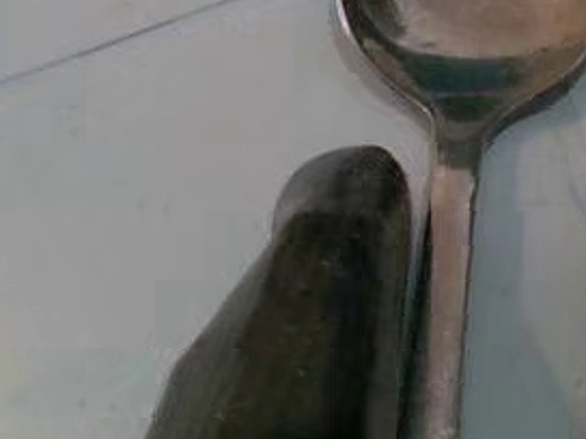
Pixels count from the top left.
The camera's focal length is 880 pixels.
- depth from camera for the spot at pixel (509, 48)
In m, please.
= 0.115
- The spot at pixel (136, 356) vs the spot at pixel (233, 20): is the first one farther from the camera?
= no
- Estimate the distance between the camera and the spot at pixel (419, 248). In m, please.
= 0.104
